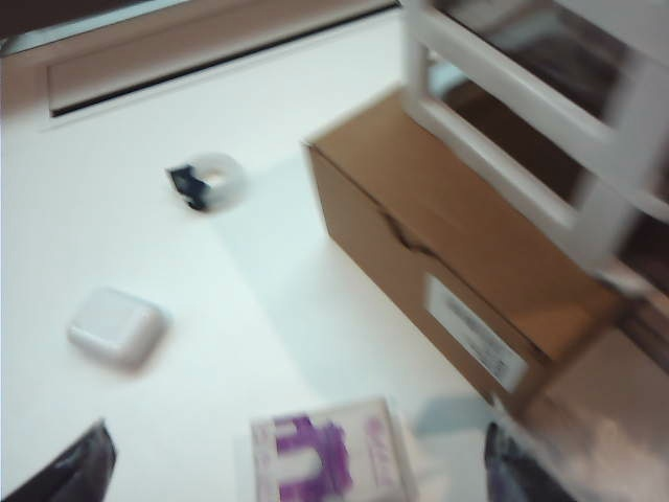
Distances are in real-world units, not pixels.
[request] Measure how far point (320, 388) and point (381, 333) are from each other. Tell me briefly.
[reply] Somewhere around 5 cm.
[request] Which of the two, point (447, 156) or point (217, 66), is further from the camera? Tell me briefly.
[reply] Point (217, 66) is the farther one.
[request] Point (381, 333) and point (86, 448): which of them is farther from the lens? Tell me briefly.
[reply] Point (381, 333) is more distant.
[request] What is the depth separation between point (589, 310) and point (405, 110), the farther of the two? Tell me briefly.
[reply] 7 cm farther.
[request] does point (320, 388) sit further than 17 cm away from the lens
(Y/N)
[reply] Y
